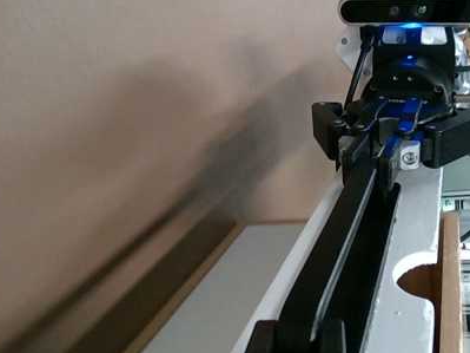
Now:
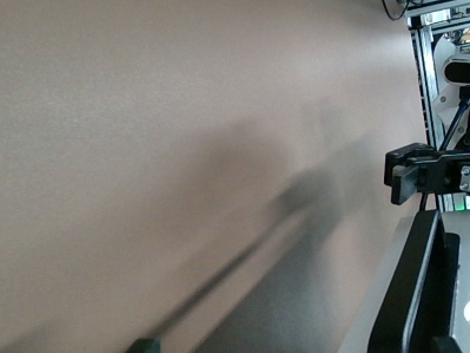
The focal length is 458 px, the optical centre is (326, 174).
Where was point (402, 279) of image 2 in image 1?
moved
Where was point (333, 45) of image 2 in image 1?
out of view
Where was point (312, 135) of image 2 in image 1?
out of view
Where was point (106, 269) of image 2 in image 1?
out of view
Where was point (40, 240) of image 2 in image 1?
out of view
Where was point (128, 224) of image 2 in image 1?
out of view
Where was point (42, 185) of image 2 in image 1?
out of view
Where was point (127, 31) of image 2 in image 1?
out of view
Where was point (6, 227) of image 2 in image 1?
out of view
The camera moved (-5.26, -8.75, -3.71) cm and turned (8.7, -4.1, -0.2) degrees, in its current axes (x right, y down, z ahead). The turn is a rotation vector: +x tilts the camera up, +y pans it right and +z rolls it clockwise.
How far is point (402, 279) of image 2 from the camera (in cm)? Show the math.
In image 1: it moved, so can't triangulate
Depth ~ 19.9 cm
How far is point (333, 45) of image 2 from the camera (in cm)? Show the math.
In image 1: out of view, so can't triangulate
Depth ~ 65.0 cm
